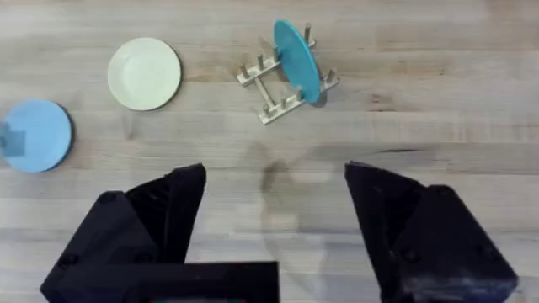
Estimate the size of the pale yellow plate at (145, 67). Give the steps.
Actual size ≈ 11.4 cm
Opposite edges: (108, 74), (180, 74)
Size in the image = 180 - 108 = 72 px
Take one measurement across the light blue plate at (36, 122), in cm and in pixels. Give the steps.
Actual size ≈ 11.4 cm
Opposite edges: (36, 99), (36, 172)
Size in the image = 172 - 99 = 73 px
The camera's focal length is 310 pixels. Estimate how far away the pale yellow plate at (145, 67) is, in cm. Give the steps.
Depth = focal length × actual size / size in the image = 310 × 11.4 / 72 = 49.1 cm
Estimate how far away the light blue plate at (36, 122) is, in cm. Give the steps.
Depth = focal length × actual size / size in the image = 310 × 11.4 / 73 = 48.4 cm
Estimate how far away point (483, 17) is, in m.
0.46
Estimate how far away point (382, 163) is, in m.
0.45
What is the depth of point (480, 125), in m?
0.45
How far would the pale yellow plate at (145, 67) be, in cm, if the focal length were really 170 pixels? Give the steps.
Depth = focal length × actual size / size in the image = 170 × 11.4 / 72 = 26.9 cm
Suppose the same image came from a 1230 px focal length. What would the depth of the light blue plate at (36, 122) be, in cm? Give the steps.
Depth = focal length × actual size / size in the image = 1230 × 11.4 / 73 = 192.1 cm
